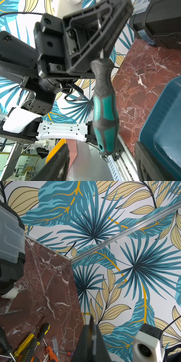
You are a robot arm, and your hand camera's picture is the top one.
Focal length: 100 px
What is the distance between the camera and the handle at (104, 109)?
10.2 cm
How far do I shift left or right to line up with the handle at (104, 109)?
right: 0.3 cm
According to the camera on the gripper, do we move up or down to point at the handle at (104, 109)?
up
